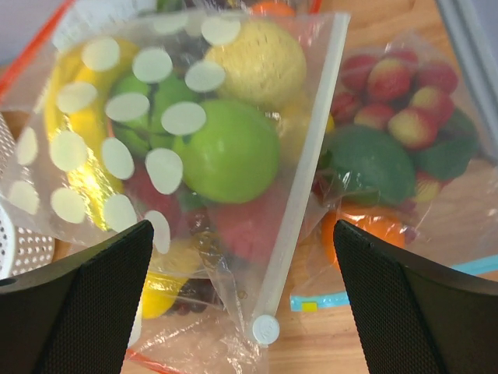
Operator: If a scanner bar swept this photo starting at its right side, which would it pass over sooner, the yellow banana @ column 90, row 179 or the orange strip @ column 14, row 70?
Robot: the yellow banana
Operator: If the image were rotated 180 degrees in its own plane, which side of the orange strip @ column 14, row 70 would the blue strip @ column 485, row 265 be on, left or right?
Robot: left
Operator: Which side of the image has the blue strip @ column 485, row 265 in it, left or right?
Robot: right
